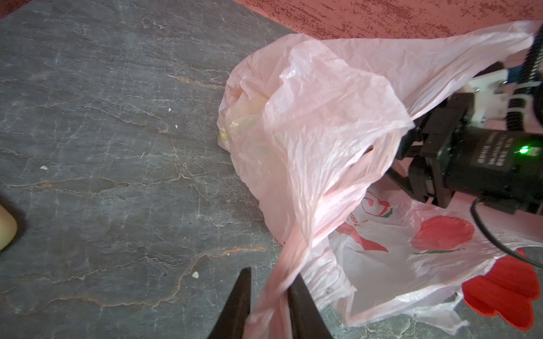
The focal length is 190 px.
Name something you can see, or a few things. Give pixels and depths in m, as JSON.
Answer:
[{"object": "bag", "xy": [318, 132], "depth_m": 0.094}]

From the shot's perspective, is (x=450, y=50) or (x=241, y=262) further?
(x=241, y=262)

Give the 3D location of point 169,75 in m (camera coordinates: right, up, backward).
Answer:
(-0.160, 0.141, -0.307)

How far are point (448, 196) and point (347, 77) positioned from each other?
15.3 cm

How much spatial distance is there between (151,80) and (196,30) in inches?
6.35

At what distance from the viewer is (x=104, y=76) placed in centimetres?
26.8

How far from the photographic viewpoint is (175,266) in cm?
19.9

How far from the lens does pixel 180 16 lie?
380mm

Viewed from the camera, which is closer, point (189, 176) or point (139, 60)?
point (189, 176)

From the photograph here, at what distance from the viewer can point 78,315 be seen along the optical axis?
0.162 meters

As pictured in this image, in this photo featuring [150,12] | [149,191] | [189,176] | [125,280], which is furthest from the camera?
[150,12]

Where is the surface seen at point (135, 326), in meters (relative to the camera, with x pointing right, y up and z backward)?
(-0.120, -0.133, -0.170)

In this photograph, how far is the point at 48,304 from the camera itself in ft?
0.522

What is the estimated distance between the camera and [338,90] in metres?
0.105

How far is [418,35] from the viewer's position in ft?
1.651

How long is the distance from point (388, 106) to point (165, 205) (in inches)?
9.09

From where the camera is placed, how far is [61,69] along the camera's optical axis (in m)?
0.252

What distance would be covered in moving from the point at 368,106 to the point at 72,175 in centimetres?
28.6
